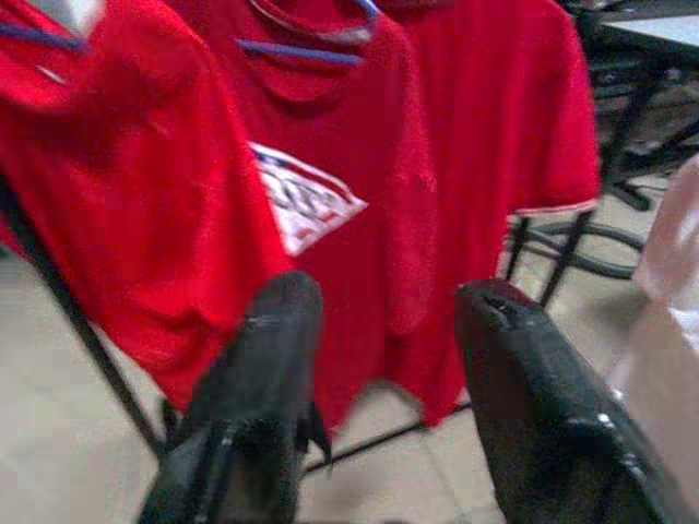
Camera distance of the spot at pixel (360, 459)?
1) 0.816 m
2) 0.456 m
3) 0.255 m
1)
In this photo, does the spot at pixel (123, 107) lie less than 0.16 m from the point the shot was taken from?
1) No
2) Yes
1)
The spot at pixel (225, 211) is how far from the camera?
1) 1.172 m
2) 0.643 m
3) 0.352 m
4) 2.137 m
3)
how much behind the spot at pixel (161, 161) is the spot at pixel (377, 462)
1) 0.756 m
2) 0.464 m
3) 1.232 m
2)
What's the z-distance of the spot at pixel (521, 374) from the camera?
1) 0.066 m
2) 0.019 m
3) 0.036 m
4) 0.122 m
1)
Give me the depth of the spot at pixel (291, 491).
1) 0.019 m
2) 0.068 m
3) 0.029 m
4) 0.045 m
2)
